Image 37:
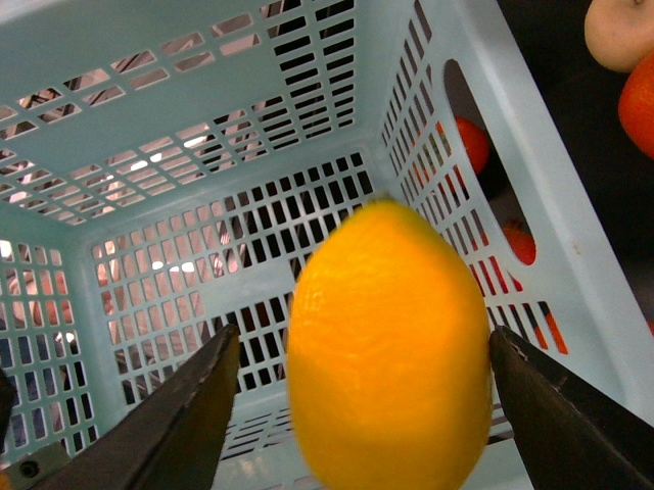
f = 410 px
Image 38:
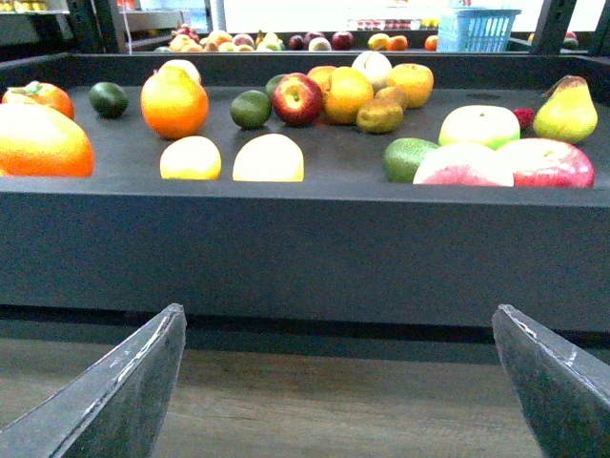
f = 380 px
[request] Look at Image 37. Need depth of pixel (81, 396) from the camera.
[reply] 13.5 in
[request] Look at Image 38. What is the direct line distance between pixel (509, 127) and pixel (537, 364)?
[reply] 16.5 in
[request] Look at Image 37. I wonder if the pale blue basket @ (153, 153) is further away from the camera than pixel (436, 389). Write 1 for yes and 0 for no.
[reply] 1
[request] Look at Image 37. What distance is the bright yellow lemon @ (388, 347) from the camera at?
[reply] 3.5 in
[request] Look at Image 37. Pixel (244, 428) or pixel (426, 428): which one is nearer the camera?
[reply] pixel (426, 428)
